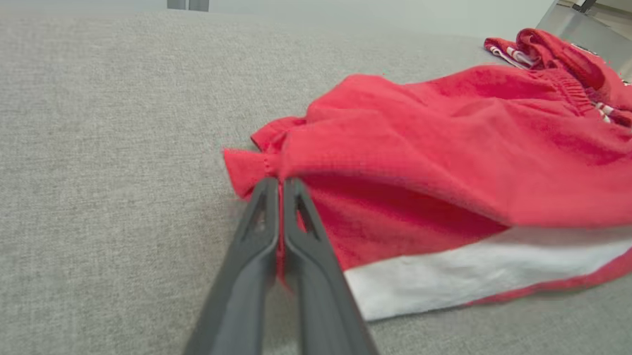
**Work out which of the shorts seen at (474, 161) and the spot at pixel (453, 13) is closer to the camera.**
It looks like the shorts seen at (474, 161) is nearer.

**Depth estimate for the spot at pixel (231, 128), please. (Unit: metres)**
Somewhere near 0.206m.

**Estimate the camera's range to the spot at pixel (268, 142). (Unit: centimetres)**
That's 17.9cm.

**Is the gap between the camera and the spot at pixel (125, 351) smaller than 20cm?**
yes

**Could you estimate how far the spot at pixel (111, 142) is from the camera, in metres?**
I'd say 0.170m.

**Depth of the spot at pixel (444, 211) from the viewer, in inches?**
Somewhere near 6.1in.

